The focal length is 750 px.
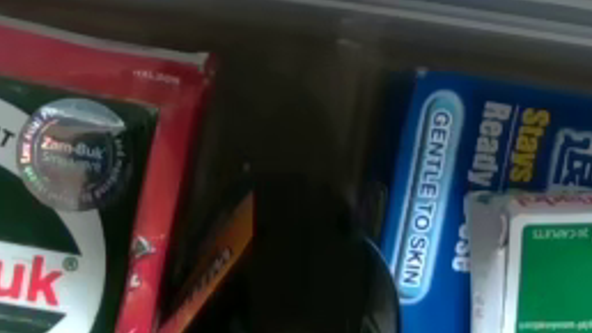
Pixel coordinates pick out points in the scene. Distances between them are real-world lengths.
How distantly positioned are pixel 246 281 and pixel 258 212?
0.021 m

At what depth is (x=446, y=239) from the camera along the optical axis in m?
0.158

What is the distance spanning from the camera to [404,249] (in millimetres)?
158

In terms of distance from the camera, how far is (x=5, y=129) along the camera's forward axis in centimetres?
11.4

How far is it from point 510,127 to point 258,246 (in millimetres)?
64

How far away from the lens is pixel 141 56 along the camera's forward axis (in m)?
0.134

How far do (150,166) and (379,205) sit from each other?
5.8 centimetres

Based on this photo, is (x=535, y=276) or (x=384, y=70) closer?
(x=535, y=276)

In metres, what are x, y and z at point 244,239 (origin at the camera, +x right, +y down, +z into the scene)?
(-0.009, 0.013, 0.127)

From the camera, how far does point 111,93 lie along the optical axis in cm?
12.5

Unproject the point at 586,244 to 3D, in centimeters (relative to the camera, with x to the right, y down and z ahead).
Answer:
(5.1, 1.4, 13.4)

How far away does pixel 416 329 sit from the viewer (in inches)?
6.35

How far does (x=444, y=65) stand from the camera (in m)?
0.185

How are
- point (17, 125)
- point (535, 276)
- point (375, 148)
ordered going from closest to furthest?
point (17, 125) < point (535, 276) < point (375, 148)

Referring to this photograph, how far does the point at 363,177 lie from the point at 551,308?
56mm

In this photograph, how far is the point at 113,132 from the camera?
0.119 metres

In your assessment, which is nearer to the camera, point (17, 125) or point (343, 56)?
point (17, 125)

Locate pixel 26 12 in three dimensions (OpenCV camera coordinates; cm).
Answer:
(-6.3, -3.6, 17.3)

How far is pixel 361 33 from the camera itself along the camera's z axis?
0.594ft

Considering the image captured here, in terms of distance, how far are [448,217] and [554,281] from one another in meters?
0.029

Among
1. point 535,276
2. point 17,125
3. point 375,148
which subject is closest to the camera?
point 17,125

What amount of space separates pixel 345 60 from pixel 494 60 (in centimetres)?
3.7
